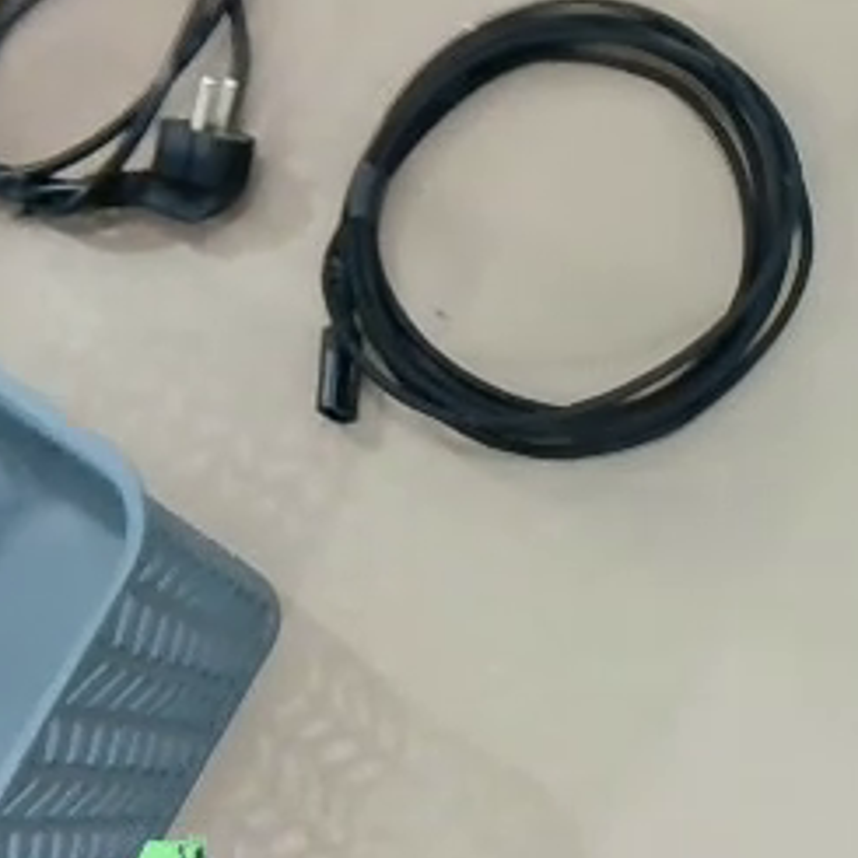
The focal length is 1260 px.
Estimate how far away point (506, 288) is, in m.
0.432
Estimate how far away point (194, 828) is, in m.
0.397
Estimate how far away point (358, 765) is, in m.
0.397
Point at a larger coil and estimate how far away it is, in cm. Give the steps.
Location: (576, 271)
Opposite edges: (350, 183), (806, 274)
Span in pixels = sqrt((806 - 350)**2 + (274 - 183)**2) = 465 px
Real span ~ 16.2 cm
Depth = focal length * real span / span in pixels = 1260 * 16.2 / 465 = 43.9 cm
